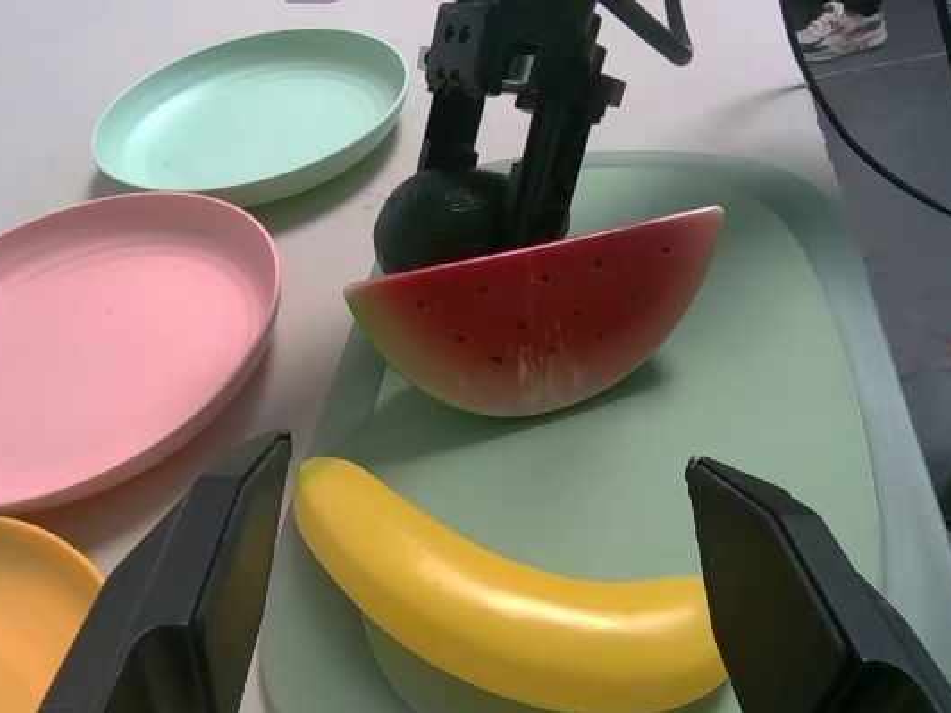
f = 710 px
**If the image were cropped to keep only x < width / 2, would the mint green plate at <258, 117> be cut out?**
no

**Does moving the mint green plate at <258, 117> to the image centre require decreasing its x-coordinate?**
no

